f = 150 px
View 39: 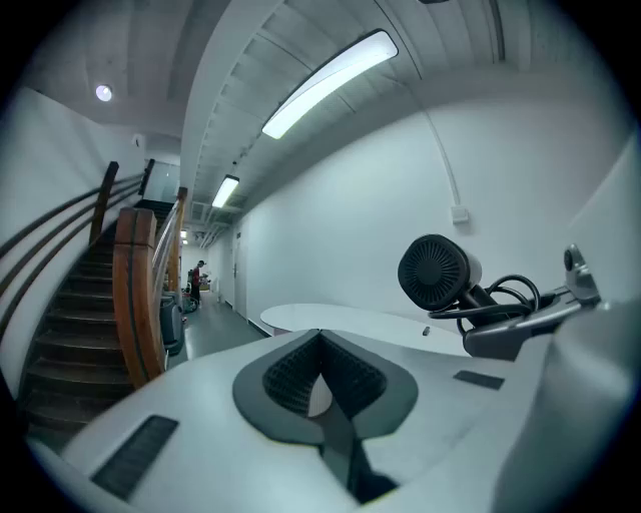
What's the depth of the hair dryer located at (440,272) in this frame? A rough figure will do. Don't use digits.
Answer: eleven centimetres
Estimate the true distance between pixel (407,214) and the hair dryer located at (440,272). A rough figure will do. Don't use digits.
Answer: ninety-eight centimetres
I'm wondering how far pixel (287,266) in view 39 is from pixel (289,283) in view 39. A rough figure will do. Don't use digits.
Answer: twenty-one centimetres
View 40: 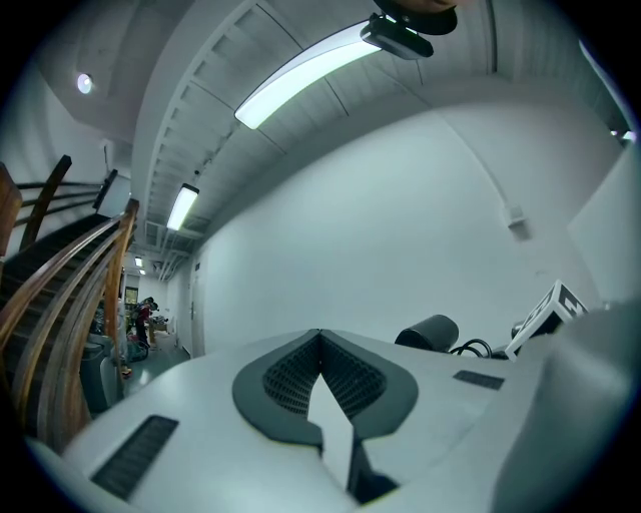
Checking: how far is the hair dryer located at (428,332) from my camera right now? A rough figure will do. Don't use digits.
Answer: eighteen centimetres
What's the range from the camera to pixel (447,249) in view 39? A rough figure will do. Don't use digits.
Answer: eleven centimetres
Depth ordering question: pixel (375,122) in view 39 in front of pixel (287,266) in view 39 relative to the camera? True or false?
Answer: true
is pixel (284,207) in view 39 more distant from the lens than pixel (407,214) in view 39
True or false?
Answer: true
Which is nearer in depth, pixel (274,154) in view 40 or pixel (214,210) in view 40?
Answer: pixel (274,154) in view 40
